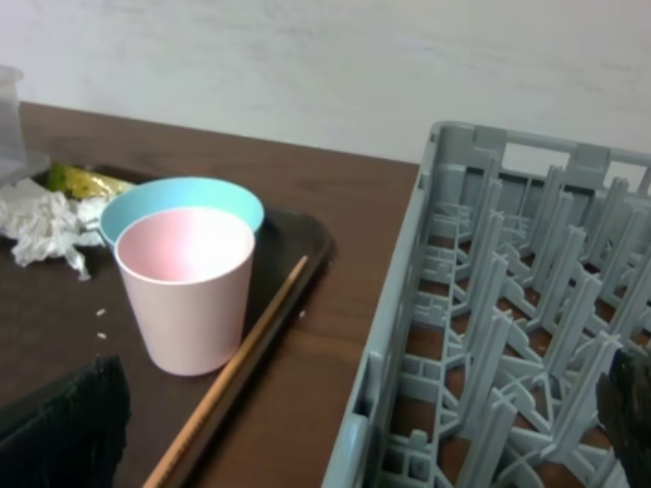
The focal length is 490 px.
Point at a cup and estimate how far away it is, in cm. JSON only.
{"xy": [186, 247], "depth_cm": 30.4}
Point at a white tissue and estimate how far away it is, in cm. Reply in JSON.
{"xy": [29, 213], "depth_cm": 37.3}
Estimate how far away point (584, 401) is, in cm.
24.9
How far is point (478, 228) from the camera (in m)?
0.451
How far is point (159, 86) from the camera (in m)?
0.634
